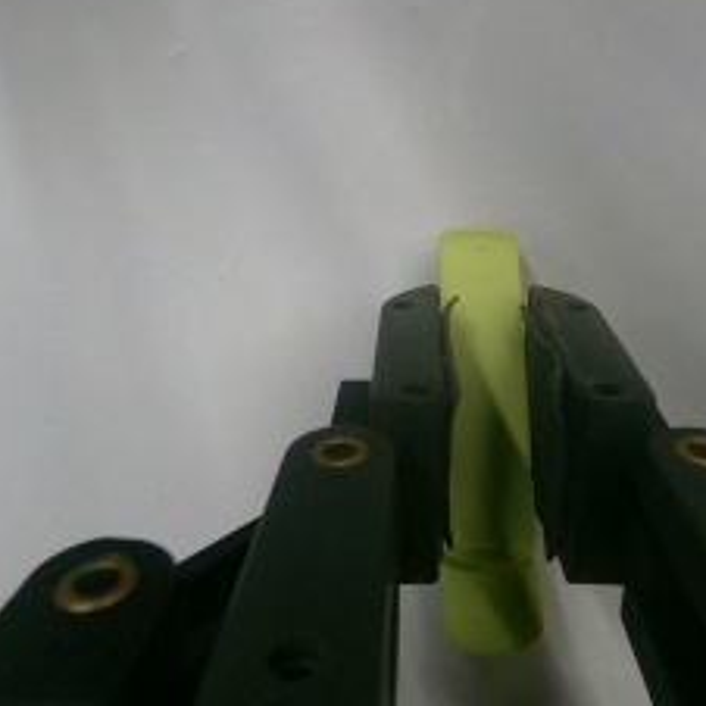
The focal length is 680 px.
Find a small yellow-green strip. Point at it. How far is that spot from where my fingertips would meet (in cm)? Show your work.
Where the fingertips would meet: pixel (483, 370), depth ≈ 11.2 cm
Small yellow-green strip: pixel (482, 285), depth ≈ 9.7 cm
Forward = object depth - fingertip depth = 9.7 - 11.2 = -1.5 cm
Right of the fingertips ≈ -0.1 cm
Down from the fingertips ≈ -1.3 cm
Total distance = sqrt(forward^2 + right^2 + down^2) = sqrt((-1.5)^2 + (-0.1)^2 + (-1.3)^2) = 2.0 cm
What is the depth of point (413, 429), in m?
0.072
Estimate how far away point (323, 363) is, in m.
0.114
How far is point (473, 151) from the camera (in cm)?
13.4
